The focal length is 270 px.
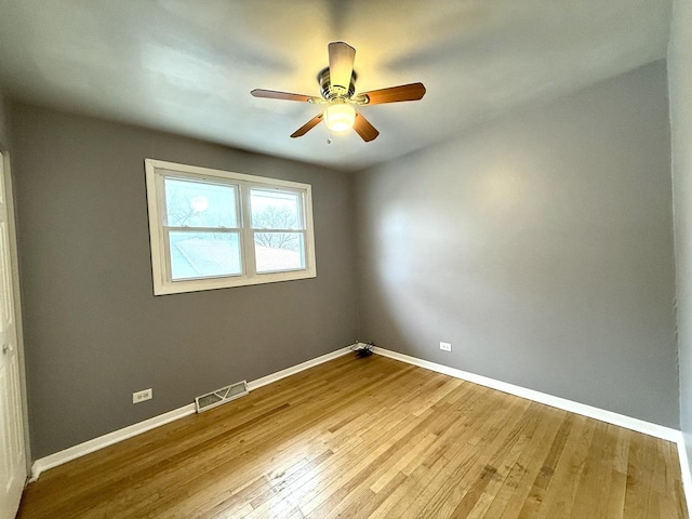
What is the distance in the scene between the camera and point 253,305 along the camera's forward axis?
3.02 metres

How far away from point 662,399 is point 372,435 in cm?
206

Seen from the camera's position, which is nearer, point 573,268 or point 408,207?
point 573,268

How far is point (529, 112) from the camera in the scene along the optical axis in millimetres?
2396

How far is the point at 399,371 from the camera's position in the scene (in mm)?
3230

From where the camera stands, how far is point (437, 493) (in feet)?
5.19

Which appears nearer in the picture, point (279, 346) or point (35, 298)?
point (35, 298)

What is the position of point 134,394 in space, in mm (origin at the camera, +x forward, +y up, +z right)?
(2283, -1128, -1771)

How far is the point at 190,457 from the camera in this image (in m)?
1.97

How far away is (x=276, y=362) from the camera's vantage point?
3.16 m

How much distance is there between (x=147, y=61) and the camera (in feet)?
5.19

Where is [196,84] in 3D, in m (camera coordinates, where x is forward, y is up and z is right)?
(1.83, 1.17, -1.00)

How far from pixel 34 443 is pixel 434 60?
3703 millimetres

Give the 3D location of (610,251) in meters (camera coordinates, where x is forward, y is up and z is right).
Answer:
(2.07, 0.06, 2.01)

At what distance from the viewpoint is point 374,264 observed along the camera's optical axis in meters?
3.82

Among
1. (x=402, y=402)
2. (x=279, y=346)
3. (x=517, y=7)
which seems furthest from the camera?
(x=279, y=346)

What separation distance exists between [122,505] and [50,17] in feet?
8.56

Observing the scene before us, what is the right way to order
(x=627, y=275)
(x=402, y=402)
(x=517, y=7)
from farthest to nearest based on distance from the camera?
(x=402, y=402) > (x=627, y=275) > (x=517, y=7)

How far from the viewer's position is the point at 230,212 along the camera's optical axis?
295 cm

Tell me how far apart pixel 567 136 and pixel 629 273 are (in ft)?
3.80

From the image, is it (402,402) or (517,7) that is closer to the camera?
(517,7)

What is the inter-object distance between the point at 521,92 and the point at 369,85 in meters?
1.23

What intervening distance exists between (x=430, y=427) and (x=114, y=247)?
2.95 m
